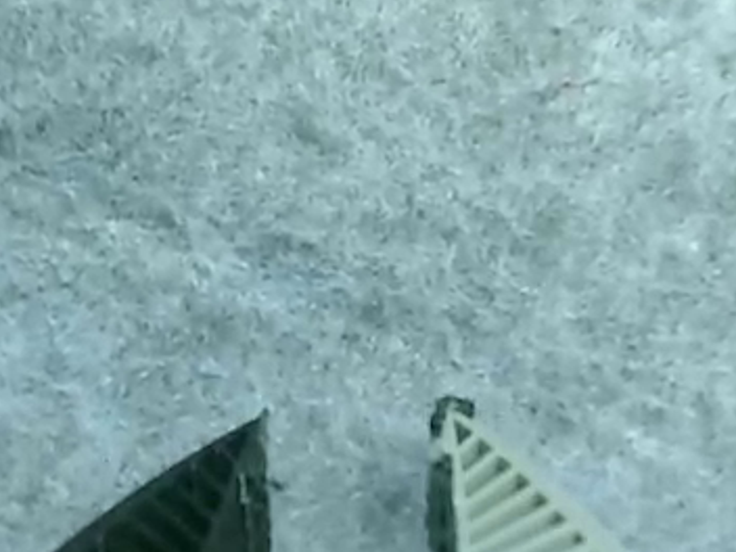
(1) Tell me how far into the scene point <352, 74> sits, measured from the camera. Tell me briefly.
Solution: About 14.1 cm.
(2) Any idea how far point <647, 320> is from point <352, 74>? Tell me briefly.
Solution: Estimated: 5.6 cm.
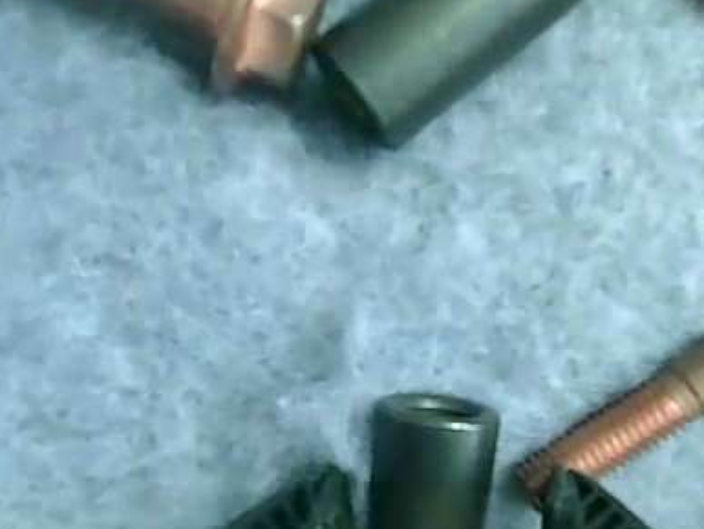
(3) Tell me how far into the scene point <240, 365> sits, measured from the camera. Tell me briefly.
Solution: About 12.0 cm.
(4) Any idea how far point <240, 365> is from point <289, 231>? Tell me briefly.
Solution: Estimated: 2.1 cm.
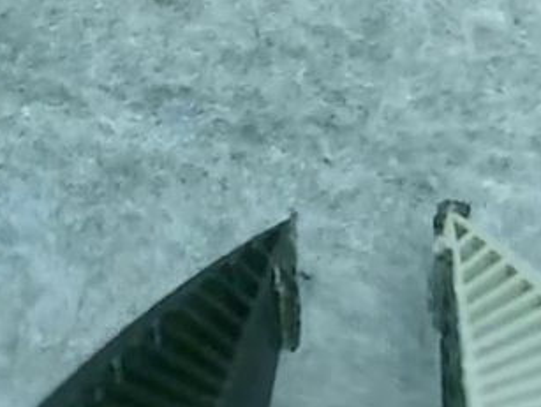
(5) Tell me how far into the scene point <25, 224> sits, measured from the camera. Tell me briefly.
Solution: About 14.9 cm.
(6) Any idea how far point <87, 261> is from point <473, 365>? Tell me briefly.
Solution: Estimated: 7.9 cm.
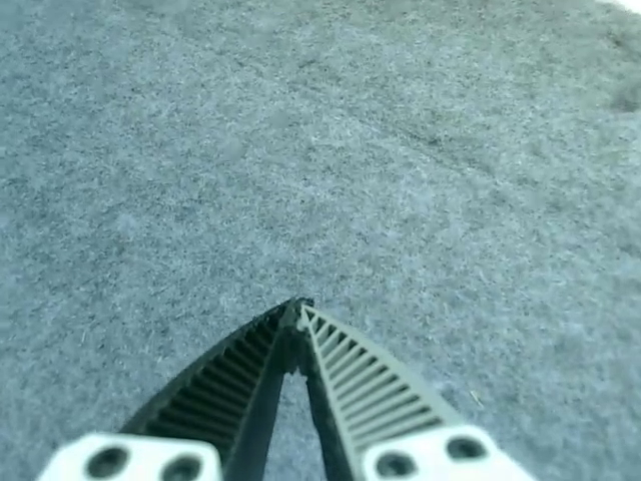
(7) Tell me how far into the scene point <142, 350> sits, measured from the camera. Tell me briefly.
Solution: About 18.7 cm.
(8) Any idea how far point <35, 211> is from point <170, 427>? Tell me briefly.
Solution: Estimated: 19.3 cm.
